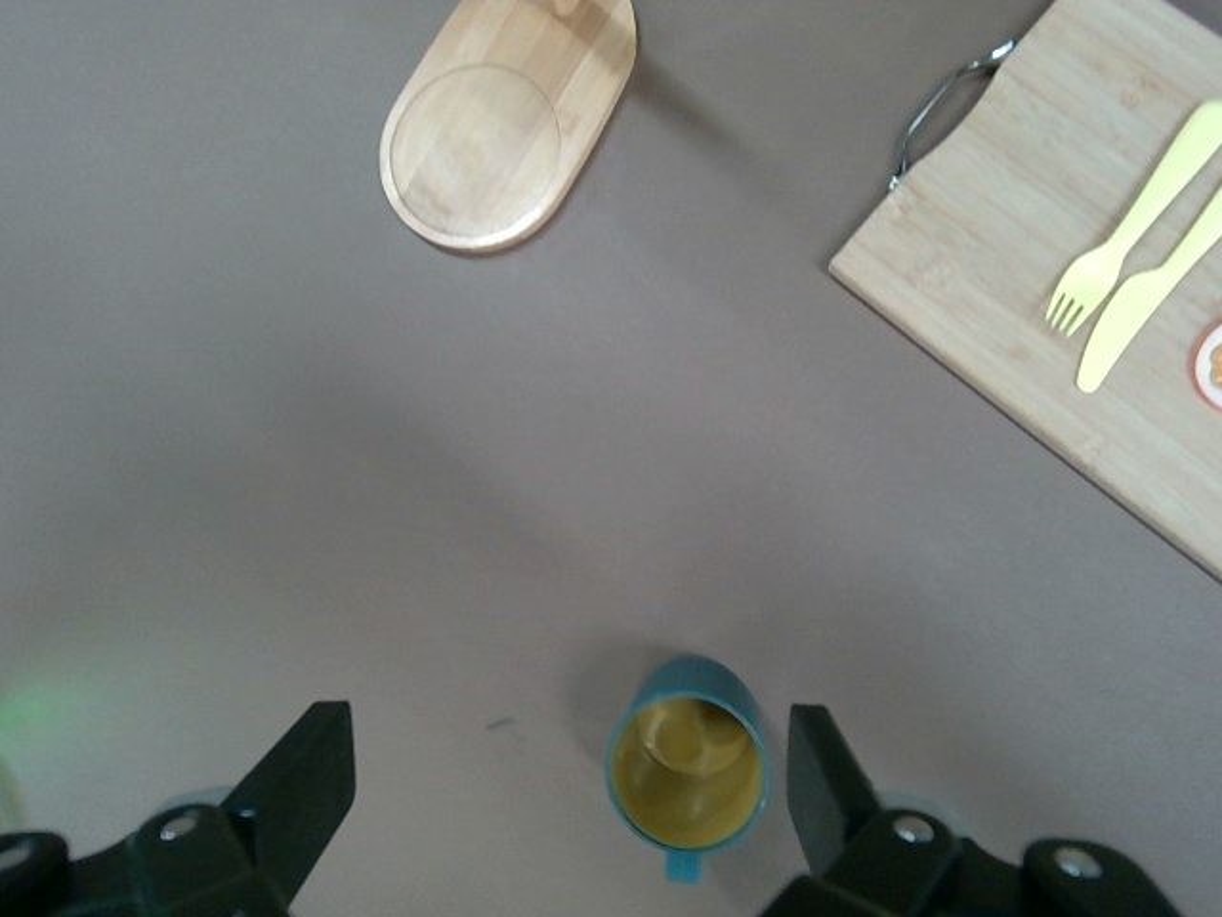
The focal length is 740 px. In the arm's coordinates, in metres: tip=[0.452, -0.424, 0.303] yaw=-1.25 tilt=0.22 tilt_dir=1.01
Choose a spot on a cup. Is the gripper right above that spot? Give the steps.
Cup: pixel (684, 767)
Spot straight below the gripper: (671, 601)
Offset right in the image ~ 0.007 m
Offset up in the image ~ -0.095 m
Image right, in the arm's axes = (cos(yaw), sin(yaw)) = (cos(-1.25), sin(-1.25)) = (0.315, -0.949)
Image up, in the arm's axes = (-sin(yaw), cos(yaw)) = (0.949, 0.315)
Move = offset right * image right + offset up * image up = 0.007 * (0.315, -0.949) + (-0.095) * (0.949, 0.315) = (-0.088, -0.037) m
Target = tip + move = (0.452, -0.424) + (-0.088, -0.037) = (0.364, -0.461) m
Length of the move = sqrt((-0.088)**2 + (-0.037)**2) = 0.095 m
Lined up (within 0.02 m)? 0.095 >= 0.02, so no
